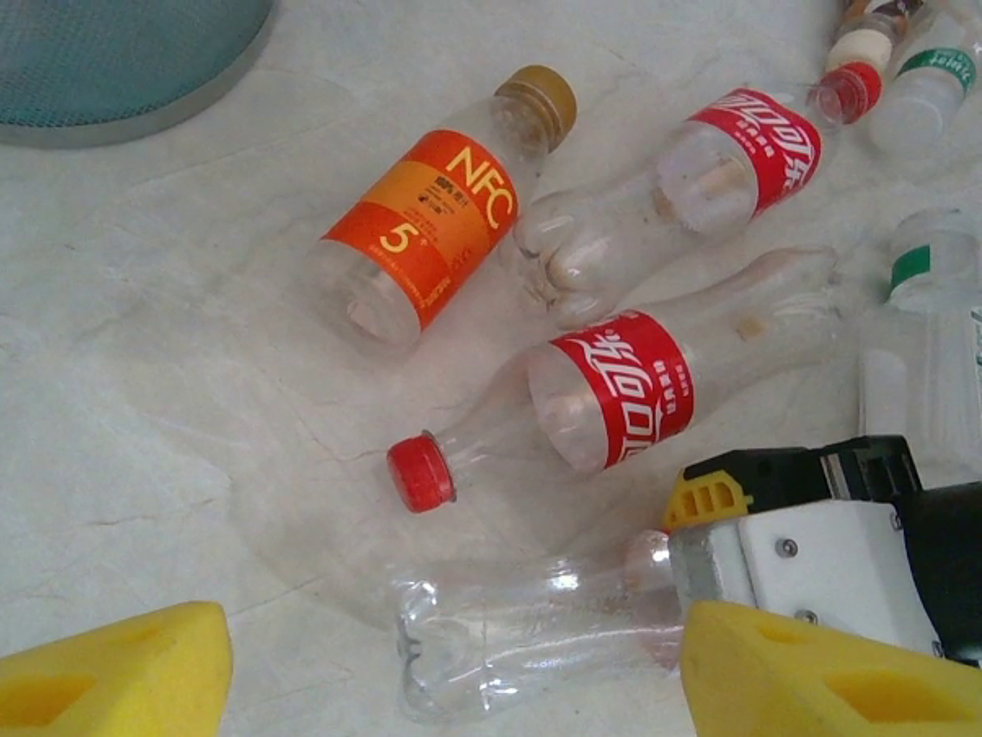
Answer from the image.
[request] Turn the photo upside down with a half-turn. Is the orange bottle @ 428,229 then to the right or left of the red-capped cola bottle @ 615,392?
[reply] right
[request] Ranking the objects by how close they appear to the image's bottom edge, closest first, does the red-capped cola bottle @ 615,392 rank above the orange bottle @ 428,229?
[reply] yes
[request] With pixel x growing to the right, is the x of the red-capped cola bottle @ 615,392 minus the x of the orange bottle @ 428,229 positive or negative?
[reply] positive
